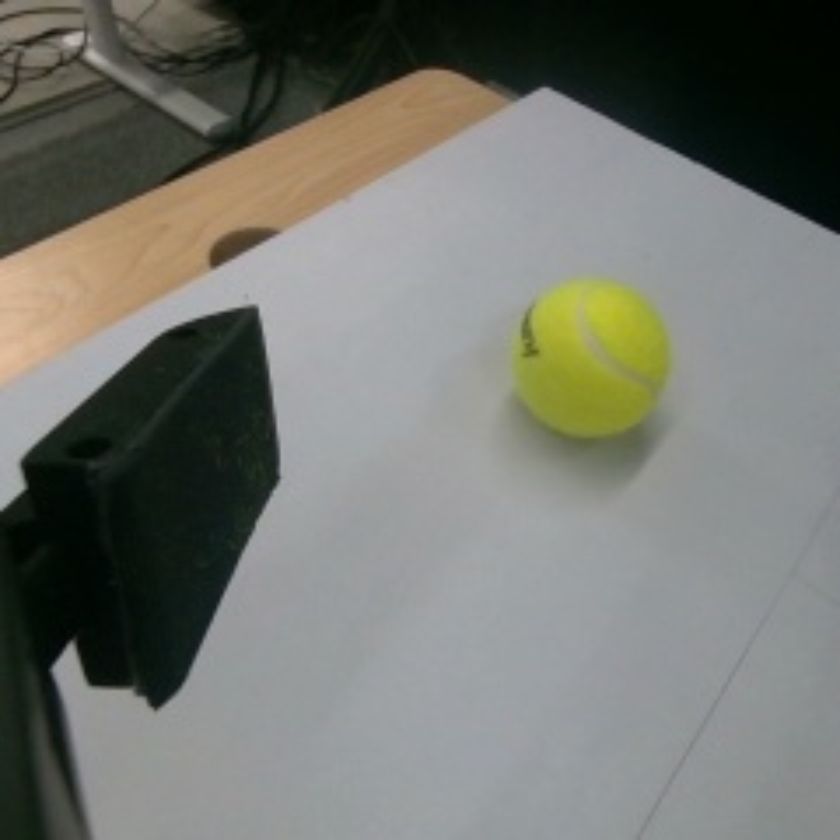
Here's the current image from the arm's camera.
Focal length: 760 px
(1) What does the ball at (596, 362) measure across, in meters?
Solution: about 0.062 m
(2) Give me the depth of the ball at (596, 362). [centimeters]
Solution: about 29.4 cm
